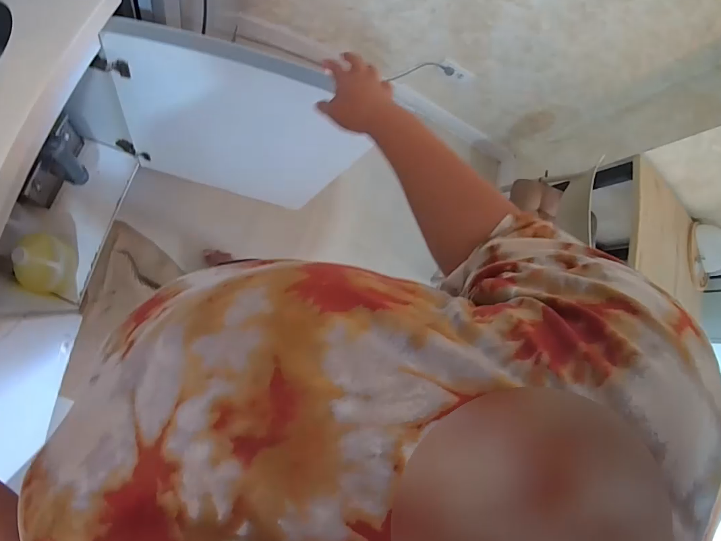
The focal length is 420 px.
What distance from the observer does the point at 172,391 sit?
178 millimetres

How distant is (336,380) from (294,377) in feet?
0.056

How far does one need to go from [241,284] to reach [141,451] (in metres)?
0.101

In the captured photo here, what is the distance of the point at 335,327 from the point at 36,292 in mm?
987

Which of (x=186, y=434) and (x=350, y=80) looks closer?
(x=186, y=434)

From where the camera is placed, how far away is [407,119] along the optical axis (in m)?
0.432

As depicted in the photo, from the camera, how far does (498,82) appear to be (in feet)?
4.221

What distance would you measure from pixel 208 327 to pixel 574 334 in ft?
0.544

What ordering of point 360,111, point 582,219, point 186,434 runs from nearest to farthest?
point 186,434, point 360,111, point 582,219

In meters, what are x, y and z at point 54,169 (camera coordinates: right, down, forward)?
(-0.799, -0.280, 0.863)

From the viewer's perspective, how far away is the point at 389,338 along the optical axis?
0.177 m

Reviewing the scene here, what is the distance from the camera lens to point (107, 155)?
1.029 m

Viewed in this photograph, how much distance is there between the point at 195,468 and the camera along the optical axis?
156mm

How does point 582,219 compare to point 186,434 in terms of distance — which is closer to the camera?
point 186,434

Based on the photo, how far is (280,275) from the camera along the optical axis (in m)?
0.215

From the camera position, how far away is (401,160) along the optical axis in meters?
0.434

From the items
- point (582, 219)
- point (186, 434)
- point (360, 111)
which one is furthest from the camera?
point (582, 219)

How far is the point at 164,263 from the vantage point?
118.1 cm

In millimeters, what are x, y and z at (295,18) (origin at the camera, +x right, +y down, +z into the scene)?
(-184, -875, 1240)

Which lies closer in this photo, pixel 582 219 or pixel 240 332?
pixel 240 332

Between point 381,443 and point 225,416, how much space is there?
2.75 inches

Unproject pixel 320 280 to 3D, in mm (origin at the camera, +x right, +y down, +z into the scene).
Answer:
(-20, 5, 210)

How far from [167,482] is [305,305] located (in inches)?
4.20
